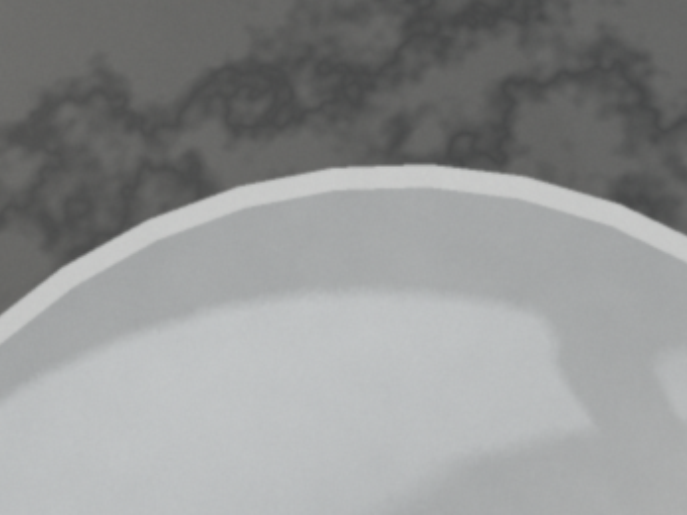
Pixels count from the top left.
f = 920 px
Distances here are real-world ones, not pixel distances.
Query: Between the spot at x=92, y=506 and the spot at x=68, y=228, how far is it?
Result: 5.7 centimeters
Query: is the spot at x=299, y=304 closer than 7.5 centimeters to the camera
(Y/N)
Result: N
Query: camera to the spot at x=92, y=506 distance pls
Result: 13.6 centimeters
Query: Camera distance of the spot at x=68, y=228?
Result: 17.3 centimeters
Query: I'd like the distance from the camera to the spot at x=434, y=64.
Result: 17.5 centimeters
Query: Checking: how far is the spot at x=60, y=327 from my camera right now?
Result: 12.0 centimeters
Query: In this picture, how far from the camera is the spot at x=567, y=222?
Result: 11.3 centimeters
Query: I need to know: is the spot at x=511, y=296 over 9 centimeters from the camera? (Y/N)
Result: Y
